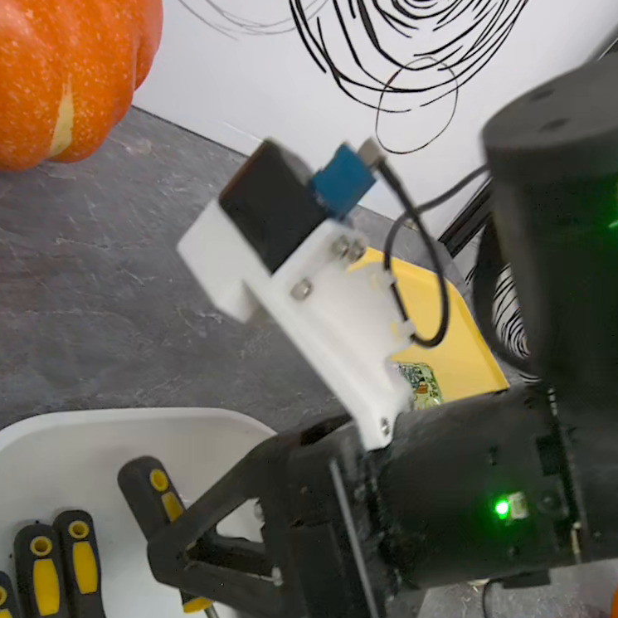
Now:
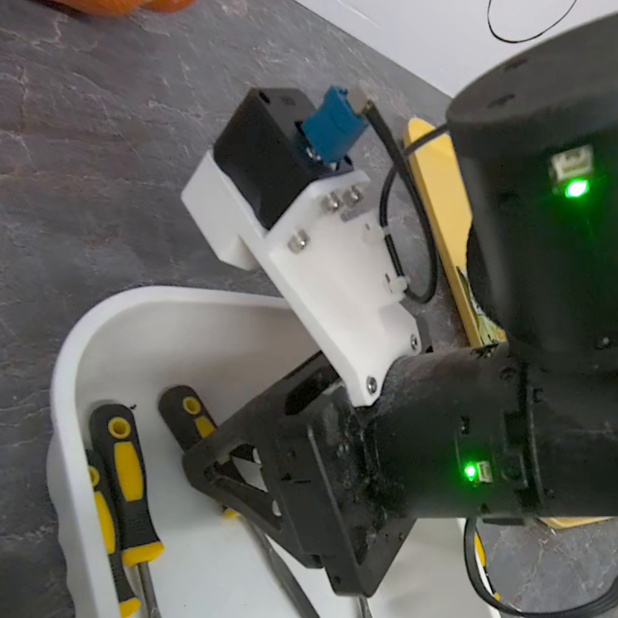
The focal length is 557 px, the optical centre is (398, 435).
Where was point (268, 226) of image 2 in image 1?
moved
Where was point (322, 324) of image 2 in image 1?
moved
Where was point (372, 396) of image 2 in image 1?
moved
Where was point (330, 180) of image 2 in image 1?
moved
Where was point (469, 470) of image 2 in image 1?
moved
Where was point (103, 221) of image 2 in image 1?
[11, 351]
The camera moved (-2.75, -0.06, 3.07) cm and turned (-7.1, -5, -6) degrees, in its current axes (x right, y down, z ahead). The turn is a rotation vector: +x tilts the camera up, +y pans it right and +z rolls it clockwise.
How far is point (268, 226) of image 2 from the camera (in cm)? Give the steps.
In image 1: it moved, so can't triangulate
Depth by eye ≈ 17.3 cm
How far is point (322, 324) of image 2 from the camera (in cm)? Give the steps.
In image 1: it moved, so can't triangulate
Depth by eye ≈ 17.6 cm
